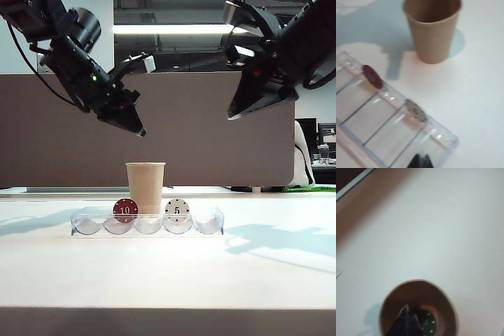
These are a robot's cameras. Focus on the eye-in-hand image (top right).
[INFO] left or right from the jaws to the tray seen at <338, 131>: Left
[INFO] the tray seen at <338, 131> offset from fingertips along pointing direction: 129 millimeters
